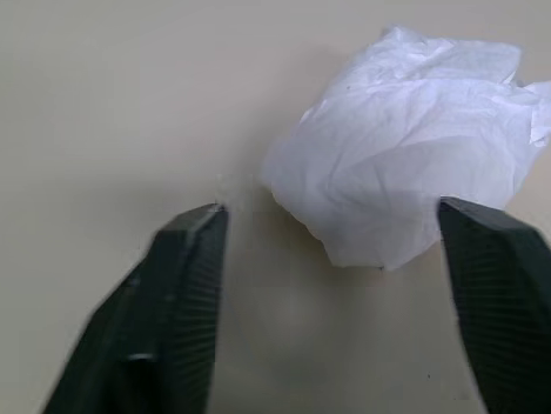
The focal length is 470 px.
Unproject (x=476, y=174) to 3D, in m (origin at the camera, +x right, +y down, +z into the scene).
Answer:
(0.047, -0.008, 0.106)

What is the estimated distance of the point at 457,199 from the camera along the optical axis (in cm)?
9.6

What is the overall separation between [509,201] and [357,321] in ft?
0.17

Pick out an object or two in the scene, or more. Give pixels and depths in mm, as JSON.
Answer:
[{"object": "crumpled tissue", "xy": [415, 159], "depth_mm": 104}]

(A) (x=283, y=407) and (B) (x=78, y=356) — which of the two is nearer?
(B) (x=78, y=356)

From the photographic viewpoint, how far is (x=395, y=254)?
0.11m

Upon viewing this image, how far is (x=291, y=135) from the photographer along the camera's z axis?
0.387ft

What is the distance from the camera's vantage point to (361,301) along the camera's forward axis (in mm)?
107

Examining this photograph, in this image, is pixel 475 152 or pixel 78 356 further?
pixel 475 152

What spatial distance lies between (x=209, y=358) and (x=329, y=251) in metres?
0.04

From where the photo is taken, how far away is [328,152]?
10.9 cm

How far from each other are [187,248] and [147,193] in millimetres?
62

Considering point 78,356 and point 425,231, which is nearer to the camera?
point 78,356

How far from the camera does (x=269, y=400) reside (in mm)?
96

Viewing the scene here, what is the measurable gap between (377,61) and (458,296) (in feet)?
0.22

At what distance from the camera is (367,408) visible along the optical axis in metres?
0.09

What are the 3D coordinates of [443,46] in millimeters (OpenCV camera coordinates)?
(48, -46, 129)

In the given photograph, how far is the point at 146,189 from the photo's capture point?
133mm
